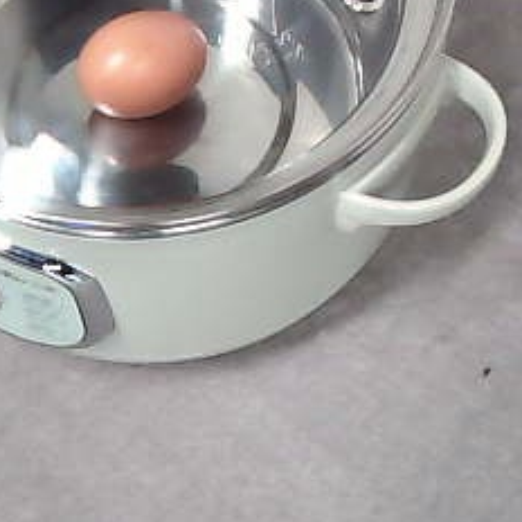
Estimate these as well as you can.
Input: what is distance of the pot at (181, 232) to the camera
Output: About 35.3cm
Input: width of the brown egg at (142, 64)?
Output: About 5.5cm
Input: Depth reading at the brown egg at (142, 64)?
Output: About 43.6cm
